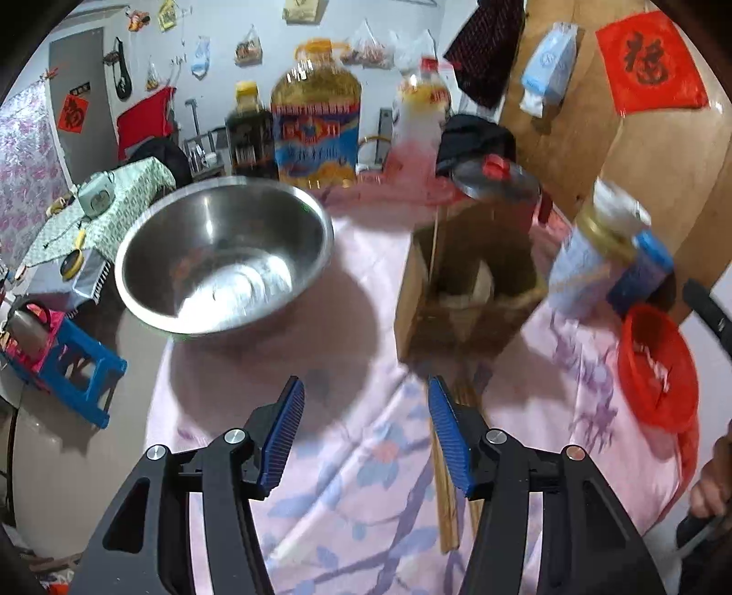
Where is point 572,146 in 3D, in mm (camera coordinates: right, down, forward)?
(634, -511, 586)

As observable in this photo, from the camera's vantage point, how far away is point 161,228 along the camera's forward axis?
0.307m

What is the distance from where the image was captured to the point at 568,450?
63 millimetres

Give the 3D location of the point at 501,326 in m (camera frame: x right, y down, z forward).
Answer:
(0.151, 0.017, 0.291)

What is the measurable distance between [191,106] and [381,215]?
8.282 feet

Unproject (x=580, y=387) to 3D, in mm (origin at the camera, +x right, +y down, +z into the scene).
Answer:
(330, 117, 333)

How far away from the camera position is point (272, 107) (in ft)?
1.252

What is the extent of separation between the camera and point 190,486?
0.061 m

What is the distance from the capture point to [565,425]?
0.295m

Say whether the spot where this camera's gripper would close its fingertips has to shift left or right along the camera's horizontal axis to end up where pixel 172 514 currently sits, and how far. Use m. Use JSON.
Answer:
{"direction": "left", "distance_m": 0.053}

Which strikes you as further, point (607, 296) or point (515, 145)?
point (515, 145)

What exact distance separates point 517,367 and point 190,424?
42.6 centimetres

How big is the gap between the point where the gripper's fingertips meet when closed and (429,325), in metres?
0.162

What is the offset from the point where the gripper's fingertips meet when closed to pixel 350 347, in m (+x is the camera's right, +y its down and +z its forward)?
(-0.021, 0.010, 0.217)

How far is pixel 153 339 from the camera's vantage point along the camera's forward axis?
44.22 inches

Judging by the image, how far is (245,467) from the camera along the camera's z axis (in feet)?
0.219

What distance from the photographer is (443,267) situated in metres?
0.287

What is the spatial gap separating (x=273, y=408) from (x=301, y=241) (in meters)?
0.322

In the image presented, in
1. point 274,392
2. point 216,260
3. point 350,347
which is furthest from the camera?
point 216,260

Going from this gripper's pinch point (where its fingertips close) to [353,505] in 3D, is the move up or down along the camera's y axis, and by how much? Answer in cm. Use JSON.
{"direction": "down", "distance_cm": 15.9}

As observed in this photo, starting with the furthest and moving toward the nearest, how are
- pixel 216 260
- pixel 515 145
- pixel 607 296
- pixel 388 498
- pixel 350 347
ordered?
pixel 515 145 > pixel 607 296 > pixel 216 260 > pixel 350 347 > pixel 388 498

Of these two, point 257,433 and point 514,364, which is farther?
point 514,364

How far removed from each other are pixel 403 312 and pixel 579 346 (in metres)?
0.333

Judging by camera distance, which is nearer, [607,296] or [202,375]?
[202,375]

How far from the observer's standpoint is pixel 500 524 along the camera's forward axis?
0.045m

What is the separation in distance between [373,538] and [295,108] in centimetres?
59.8

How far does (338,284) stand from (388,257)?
10.4 centimetres
